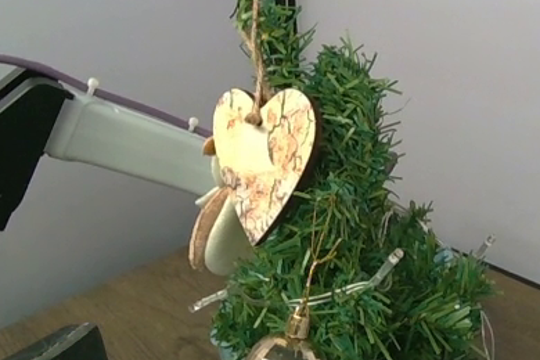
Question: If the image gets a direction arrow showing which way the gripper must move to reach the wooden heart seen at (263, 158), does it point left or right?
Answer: Left.

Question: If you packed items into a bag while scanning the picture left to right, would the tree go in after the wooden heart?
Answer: Yes.

